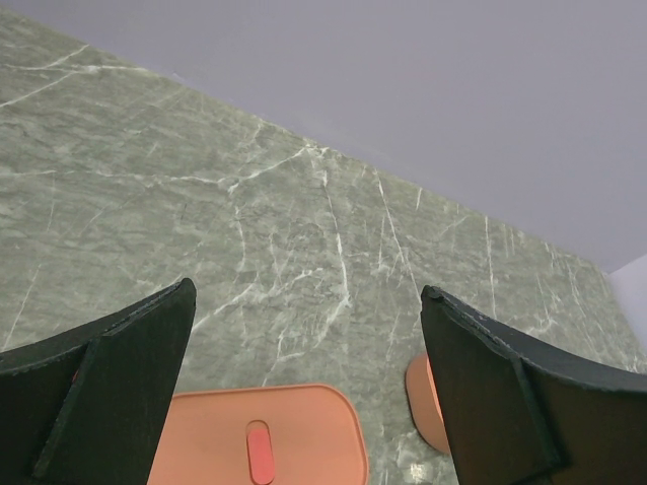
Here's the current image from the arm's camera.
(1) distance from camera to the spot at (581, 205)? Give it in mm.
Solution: 709 mm
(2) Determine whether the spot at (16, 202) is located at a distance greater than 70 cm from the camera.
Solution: nope
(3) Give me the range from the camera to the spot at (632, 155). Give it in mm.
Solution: 628 mm
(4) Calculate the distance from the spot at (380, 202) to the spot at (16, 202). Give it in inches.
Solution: 16.8 in
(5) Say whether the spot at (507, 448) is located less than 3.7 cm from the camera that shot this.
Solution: nope
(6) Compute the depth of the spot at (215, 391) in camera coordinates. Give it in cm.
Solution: 31.1 cm
